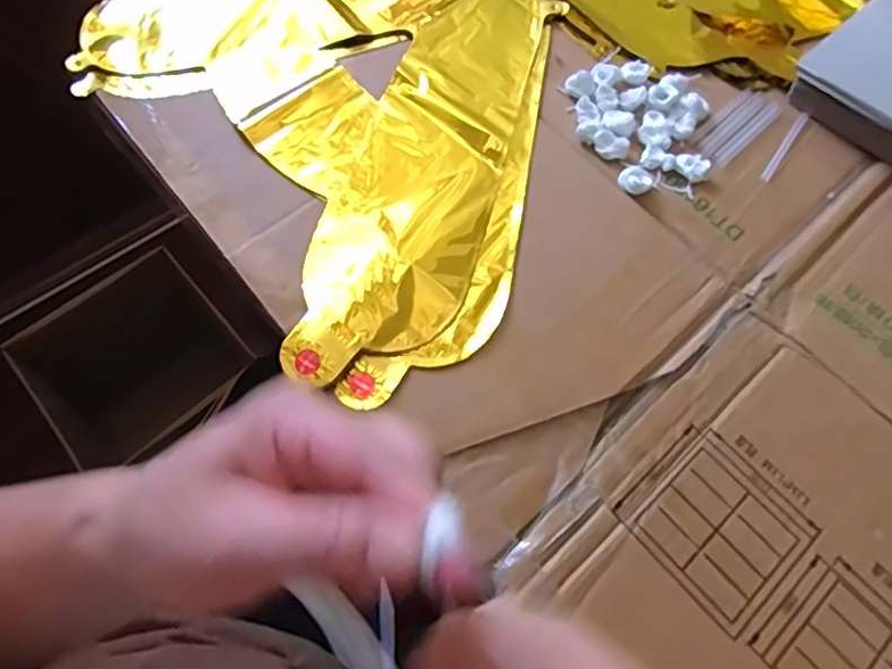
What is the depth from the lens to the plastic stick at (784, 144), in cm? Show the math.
Edges: (806, 114), (763, 181)
Real span parallel to the image plane ≈ 5.9 cm
Span in pixels = √((806 − 763)² + (181 − 114)²) = 80 px
Focal length ≈ 660 px
Distance = focal length × real span / span in pixels = 660 × 5.9 / 80 = 48.7 cm
